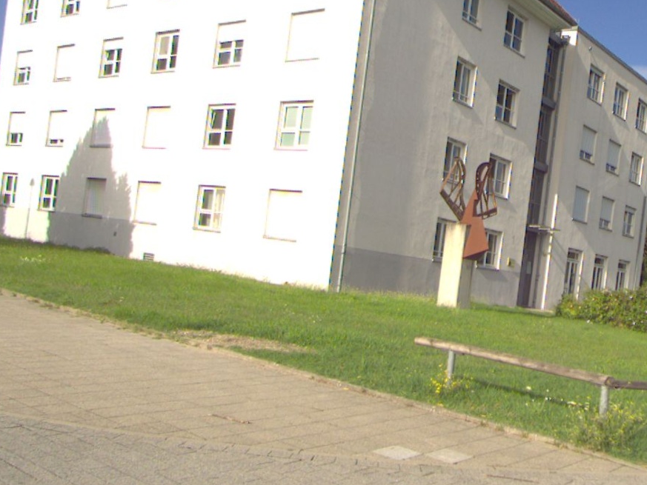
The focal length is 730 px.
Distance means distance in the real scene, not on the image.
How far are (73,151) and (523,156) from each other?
18563mm

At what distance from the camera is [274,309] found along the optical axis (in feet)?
50.5

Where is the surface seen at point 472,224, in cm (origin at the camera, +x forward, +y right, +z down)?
(2078, 429, -52)

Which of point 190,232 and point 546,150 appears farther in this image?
point 546,150

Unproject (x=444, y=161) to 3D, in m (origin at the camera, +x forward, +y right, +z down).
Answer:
(24.91, 4.16, -2.70)

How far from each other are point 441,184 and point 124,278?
35.5 ft

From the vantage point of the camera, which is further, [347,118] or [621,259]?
[621,259]

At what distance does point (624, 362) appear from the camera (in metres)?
13.1

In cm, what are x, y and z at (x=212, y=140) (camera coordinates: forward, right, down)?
(2700, -369, -339)

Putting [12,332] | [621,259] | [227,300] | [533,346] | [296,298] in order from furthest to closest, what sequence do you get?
[621,259], [296,298], [227,300], [533,346], [12,332]

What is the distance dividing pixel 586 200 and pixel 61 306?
25.8 meters

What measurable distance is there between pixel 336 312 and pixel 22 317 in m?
6.23

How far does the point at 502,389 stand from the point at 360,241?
1408 centimetres

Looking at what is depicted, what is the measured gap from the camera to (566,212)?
1229 inches

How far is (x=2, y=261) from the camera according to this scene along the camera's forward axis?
819 inches

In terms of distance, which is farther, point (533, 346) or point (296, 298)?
point (296, 298)

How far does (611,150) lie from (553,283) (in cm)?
795

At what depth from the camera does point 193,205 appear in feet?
87.9

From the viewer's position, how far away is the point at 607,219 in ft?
113

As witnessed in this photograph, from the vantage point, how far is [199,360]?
9.32 m

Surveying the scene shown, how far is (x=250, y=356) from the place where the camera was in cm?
965

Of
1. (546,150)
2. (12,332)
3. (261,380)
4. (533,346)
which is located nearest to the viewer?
(261,380)

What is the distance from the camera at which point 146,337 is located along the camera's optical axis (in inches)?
430
